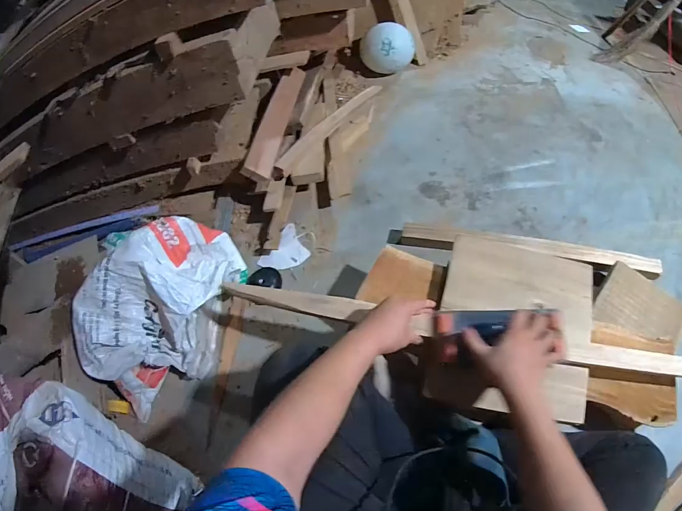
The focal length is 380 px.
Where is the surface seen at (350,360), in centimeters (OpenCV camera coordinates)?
(0.9, 13.2, 47.0)

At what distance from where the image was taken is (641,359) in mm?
514

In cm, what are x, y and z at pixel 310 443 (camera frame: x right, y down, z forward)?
(-4.3, 20.1, 38.1)

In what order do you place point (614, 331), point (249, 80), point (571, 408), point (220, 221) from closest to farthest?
point (571, 408)
point (614, 331)
point (249, 80)
point (220, 221)

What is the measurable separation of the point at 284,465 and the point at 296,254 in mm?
597

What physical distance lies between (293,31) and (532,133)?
31.07 inches

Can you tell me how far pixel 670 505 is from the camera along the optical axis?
0.45 meters

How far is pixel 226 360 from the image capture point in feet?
2.62

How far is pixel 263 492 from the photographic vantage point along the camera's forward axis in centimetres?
28.0

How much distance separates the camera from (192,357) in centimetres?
76.0

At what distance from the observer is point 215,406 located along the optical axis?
768 mm

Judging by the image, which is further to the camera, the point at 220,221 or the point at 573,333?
the point at 220,221

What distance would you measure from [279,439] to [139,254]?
0.48m

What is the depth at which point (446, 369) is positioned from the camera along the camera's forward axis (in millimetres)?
570

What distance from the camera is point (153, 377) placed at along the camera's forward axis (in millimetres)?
769

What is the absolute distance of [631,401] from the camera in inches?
20.39

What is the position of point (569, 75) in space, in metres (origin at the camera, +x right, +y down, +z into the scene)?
(0.805, -0.721, 1.137)

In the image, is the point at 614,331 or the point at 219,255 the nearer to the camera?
the point at 614,331

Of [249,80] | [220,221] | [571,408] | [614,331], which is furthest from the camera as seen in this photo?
[220,221]

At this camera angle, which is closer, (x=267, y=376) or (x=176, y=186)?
(x=267, y=376)

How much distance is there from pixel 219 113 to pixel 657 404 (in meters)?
1.09

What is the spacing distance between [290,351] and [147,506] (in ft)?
1.61

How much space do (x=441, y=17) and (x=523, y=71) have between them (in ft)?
1.20
